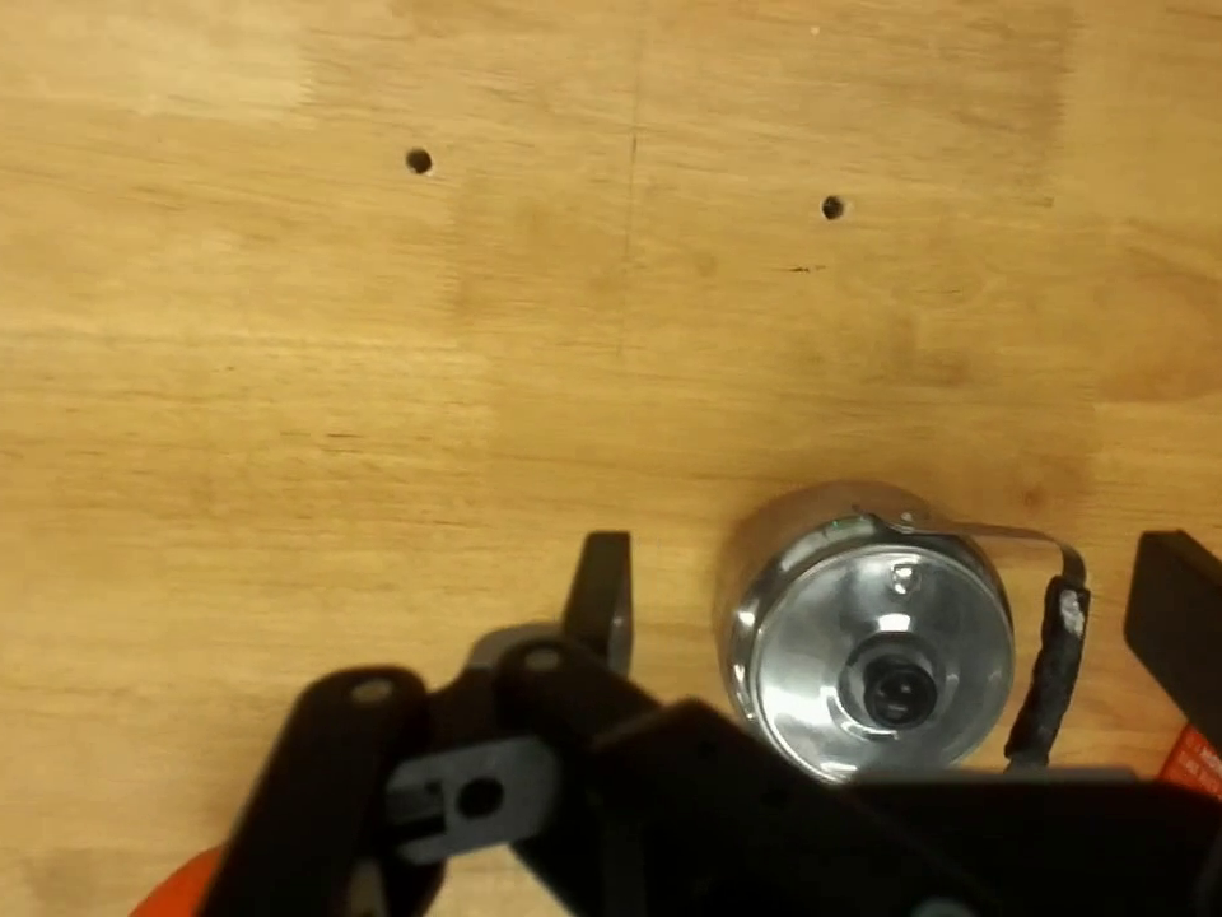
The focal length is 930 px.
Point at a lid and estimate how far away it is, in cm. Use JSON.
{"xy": [878, 676], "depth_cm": 32.7}
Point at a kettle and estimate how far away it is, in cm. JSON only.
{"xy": [862, 613], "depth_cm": 32.8}
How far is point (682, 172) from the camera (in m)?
0.36
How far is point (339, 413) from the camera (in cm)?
37.2
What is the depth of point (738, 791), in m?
0.09
